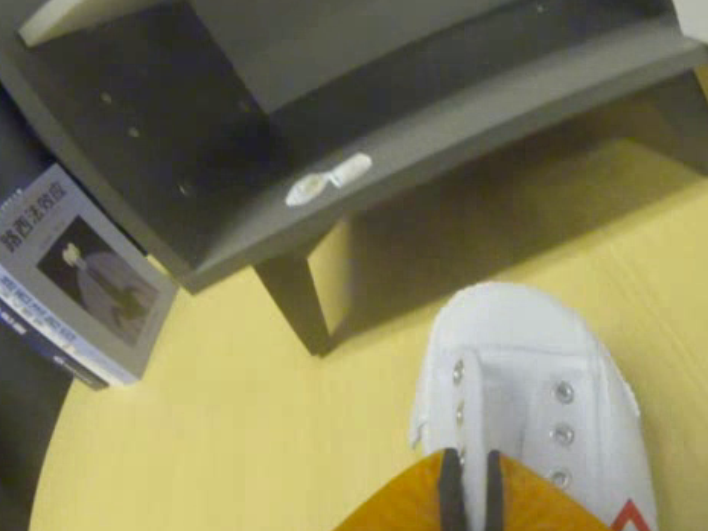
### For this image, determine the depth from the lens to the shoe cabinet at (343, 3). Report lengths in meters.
Depth: 0.41 meters.

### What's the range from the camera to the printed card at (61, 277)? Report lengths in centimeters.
49 centimeters from the camera.

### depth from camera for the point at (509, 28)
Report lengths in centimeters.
I'd say 34 centimeters.

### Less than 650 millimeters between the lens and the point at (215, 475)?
Yes

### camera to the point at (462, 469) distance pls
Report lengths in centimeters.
The point at (462, 469) sits about 13 centimeters away.

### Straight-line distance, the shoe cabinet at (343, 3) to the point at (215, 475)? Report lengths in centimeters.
It comes to 47 centimeters.

